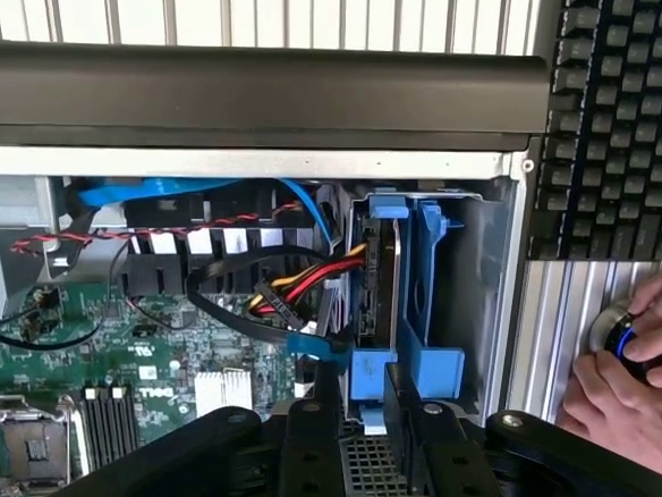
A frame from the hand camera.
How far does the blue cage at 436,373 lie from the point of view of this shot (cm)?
22 cm.

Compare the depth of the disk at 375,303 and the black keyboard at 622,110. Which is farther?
The black keyboard.

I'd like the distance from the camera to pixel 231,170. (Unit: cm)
17 cm.

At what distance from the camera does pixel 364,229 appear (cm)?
20 cm.

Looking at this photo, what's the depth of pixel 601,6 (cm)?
30 cm.

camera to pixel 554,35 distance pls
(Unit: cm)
32 cm.

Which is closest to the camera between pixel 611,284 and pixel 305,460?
Pixel 305,460.

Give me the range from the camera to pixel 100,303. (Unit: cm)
34 cm.

